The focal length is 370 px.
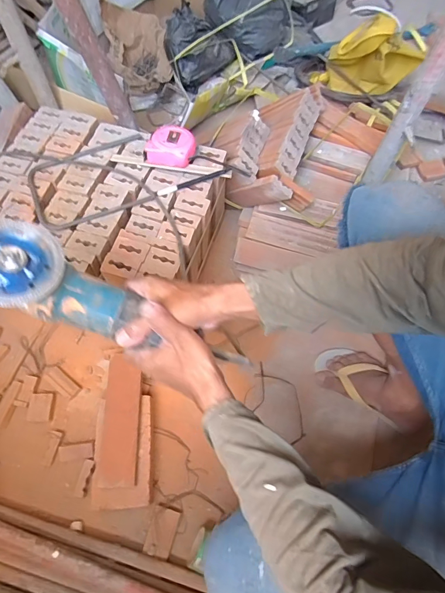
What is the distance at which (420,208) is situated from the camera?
0.50 m

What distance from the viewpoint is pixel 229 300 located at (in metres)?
0.43

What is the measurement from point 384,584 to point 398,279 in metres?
0.27

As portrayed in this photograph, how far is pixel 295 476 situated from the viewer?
36.5cm

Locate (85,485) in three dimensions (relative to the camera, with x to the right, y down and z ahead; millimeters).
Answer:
(-249, 345, 683)

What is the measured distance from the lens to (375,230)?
1.755ft

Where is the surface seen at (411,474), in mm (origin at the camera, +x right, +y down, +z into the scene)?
(241, 227, 476)

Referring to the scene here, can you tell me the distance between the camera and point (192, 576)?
61.3cm

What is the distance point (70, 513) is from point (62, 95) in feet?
3.27

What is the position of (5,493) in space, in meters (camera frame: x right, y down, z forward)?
(-0.396, 0.361, 0.683)

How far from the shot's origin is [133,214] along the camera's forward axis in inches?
27.46

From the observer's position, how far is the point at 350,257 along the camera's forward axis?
0.41 m

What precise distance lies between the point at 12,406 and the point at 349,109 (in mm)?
1094

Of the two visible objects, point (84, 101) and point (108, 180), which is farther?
point (84, 101)

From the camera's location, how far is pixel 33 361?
2.594ft

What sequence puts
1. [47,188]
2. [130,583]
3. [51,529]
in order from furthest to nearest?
[47,188]
[51,529]
[130,583]

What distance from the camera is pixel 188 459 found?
0.72 m

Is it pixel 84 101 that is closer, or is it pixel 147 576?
pixel 147 576

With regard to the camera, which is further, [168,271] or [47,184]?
[47,184]

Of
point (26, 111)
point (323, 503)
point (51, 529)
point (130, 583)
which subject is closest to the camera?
point (323, 503)

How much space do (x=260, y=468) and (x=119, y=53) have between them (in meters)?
1.21

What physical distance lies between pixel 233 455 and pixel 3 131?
89.3 cm

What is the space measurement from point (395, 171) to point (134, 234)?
77.0 centimetres
